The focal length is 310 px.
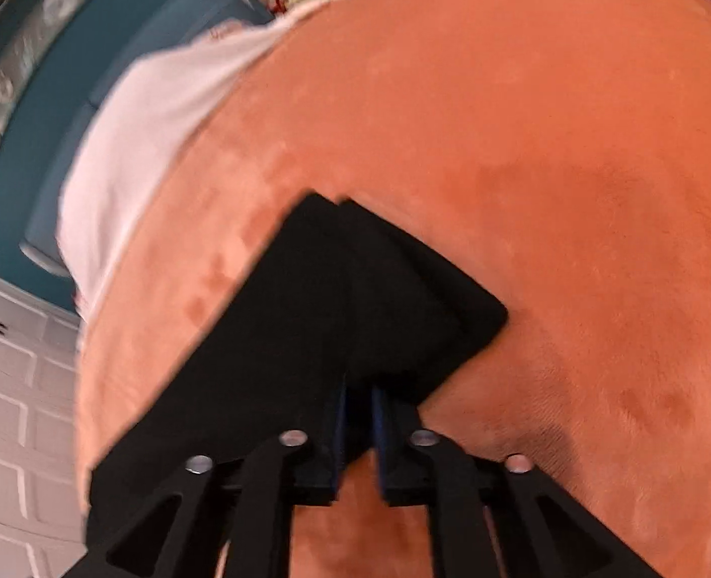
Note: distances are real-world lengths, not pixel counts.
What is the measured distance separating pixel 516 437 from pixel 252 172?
14.73 inches

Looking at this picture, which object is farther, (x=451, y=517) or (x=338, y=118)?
(x=338, y=118)

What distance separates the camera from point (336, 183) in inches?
8.53

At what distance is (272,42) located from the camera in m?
0.819

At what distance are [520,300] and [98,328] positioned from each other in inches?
47.17

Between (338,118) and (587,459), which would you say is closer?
(587,459)

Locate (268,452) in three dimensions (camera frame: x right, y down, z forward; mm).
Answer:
(-22, 41, 69)

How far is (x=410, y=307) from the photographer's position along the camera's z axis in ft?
0.404

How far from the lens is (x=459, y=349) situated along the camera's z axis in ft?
0.347

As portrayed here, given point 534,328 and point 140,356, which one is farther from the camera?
point 140,356

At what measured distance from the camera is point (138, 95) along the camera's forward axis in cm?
72.9

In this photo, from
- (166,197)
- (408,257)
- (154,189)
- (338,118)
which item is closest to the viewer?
(408,257)

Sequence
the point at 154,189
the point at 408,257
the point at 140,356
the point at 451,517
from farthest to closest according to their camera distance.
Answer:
the point at 154,189
the point at 140,356
the point at 408,257
the point at 451,517

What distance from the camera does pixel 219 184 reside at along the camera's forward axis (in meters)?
0.427

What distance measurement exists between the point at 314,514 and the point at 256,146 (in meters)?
0.426

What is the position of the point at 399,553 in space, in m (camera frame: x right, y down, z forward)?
(0.017, 0.101, 0.087)

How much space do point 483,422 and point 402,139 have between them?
0.586ft

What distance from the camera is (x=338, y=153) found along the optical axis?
9.27 inches

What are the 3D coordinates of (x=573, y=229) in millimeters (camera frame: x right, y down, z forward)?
(86, -25, 100)

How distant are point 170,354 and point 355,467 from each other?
1.015 ft

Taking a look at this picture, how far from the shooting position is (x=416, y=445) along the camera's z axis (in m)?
0.071

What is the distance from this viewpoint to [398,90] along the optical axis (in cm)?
23.1

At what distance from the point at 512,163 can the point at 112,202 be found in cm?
119.4
